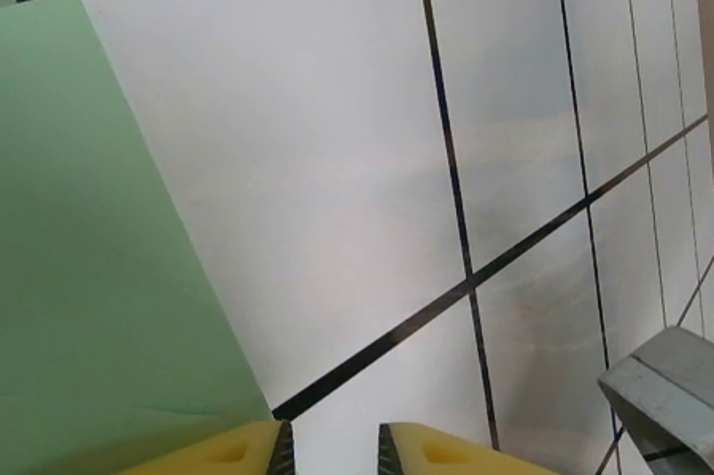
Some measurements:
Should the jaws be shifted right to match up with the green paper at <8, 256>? no
